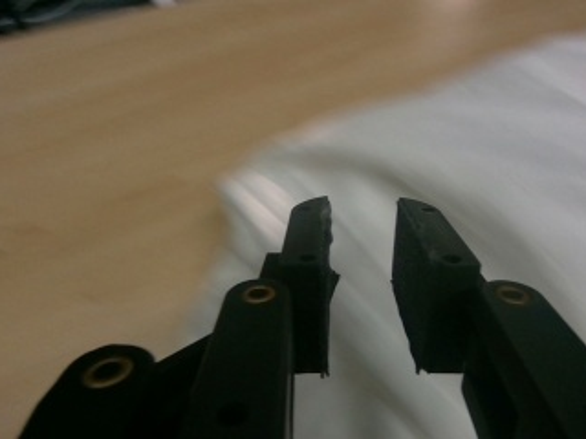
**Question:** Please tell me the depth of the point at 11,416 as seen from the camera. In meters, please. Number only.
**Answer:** 0.157

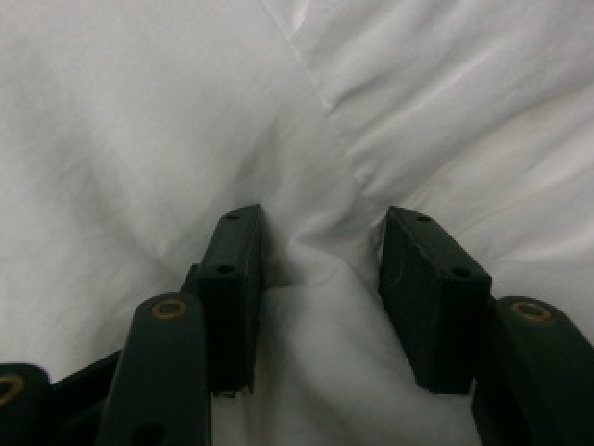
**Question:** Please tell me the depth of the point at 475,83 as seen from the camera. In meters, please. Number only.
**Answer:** 0.120

